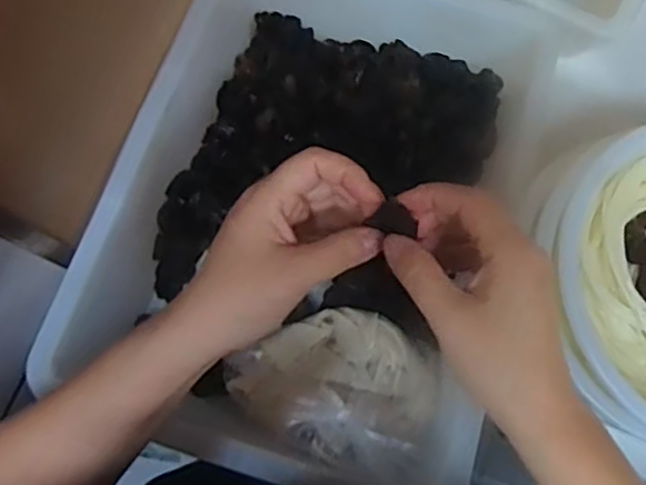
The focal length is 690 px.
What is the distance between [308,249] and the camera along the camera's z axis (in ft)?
1.148

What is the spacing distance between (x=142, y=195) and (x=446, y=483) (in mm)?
274

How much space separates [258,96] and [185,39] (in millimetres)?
79

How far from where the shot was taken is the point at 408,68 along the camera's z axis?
54.2 cm

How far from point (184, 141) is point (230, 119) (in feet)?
0.144

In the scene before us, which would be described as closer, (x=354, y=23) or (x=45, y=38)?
(x=45, y=38)

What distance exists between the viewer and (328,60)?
0.554 meters

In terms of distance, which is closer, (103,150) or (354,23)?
(103,150)

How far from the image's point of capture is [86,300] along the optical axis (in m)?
0.475

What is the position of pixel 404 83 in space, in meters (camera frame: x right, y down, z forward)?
(0.066, -0.130, 0.542)

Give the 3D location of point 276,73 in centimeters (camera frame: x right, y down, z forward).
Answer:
(-3.8, -14.0, 55.5)

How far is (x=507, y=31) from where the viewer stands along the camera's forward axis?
1.704ft

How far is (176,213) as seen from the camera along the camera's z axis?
0.533 metres

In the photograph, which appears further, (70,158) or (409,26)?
(409,26)

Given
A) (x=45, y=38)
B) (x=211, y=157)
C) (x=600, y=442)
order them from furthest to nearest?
(x=211, y=157) > (x=45, y=38) > (x=600, y=442)

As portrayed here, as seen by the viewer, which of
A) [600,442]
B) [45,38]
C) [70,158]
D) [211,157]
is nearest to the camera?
[600,442]

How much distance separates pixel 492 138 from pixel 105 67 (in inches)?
11.32

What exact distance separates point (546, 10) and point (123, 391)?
1.267ft

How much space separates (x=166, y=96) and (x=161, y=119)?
1.7 cm

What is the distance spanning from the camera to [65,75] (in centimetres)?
41.1

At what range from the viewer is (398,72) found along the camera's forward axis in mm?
544

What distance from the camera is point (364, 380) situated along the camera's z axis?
0.498 metres

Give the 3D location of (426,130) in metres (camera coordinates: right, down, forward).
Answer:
(0.082, -0.090, 0.535)
